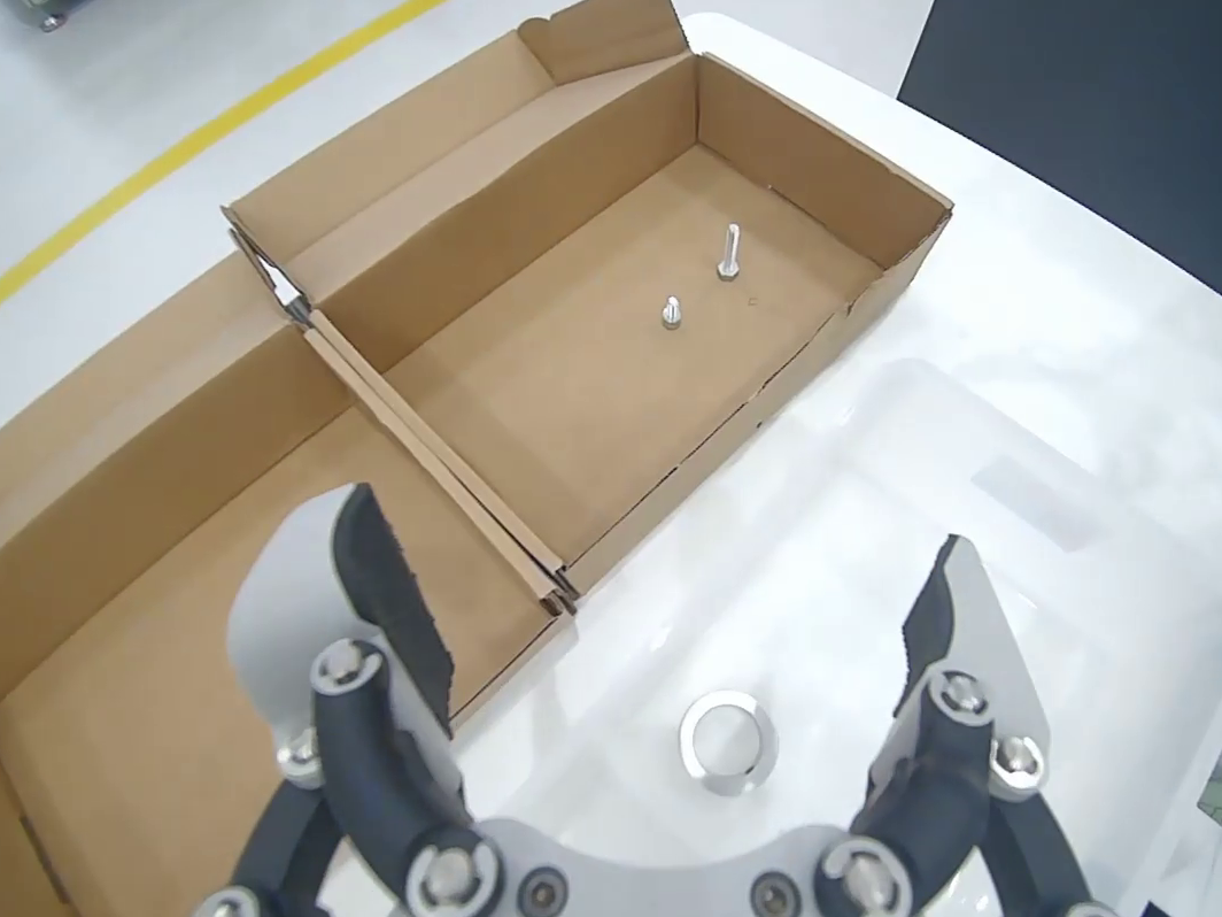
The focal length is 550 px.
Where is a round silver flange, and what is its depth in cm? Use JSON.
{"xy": [725, 739], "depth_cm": 28.6}
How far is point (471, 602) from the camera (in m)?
0.31
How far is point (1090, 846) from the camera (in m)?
0.26
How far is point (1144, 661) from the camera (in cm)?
29.5
